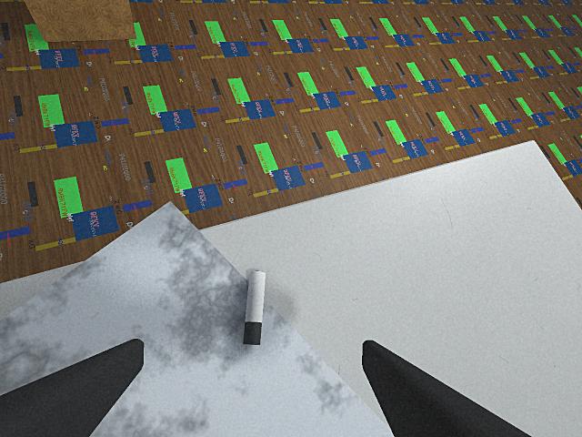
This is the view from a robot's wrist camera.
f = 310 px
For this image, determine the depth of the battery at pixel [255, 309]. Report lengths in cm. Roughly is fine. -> It's about 19 cm away.
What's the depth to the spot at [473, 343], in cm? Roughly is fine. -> About 23 cm.
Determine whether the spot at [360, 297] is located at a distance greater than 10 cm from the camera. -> yes
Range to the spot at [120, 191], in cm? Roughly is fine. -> Roughly 81 cm from the viewpoint.
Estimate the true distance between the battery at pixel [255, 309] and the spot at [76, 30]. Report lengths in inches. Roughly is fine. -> Close to 45 in.
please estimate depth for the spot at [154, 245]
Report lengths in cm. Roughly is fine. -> About 20 cm from the camera.
